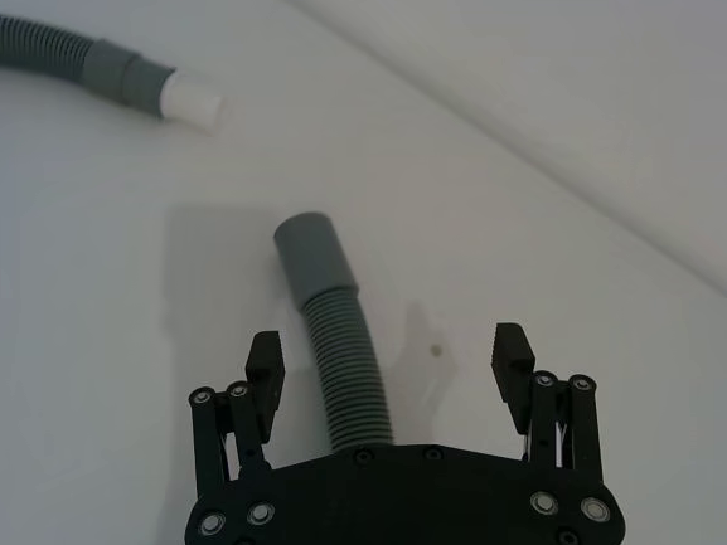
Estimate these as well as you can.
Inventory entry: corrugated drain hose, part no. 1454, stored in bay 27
Q: How far from the camera would you say the spot at column 377, row 269 is? Report lengths in inches.
A: 9.1
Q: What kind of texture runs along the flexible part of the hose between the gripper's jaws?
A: Ridged, corrugated rings
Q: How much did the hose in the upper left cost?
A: The photo can't tell me that
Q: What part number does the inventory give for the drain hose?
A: 1454
Q: Report the depth value at the plain cuff near column 318, row 254. Report lengths in inches.
A: 7.8
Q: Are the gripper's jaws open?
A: Yes, they're open
